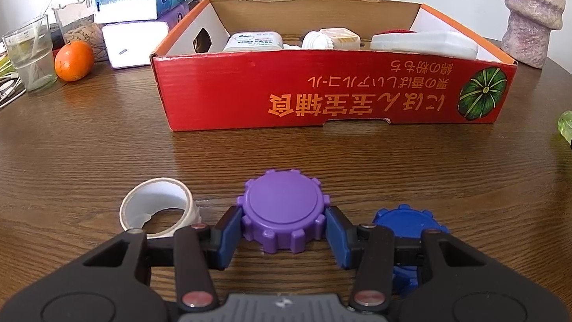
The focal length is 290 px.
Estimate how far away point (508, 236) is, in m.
0.148
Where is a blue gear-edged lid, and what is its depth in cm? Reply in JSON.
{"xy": [406, 224], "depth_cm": 14.4}
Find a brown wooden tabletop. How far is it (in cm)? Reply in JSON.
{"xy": [89, 154], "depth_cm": 21.5}
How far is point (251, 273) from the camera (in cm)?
14.2
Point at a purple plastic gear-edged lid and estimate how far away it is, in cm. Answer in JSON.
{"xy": [284, 211], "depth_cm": 14.1}
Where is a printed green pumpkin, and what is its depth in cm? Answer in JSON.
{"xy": [482, 94], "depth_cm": 22.5}
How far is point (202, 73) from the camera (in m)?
0.201
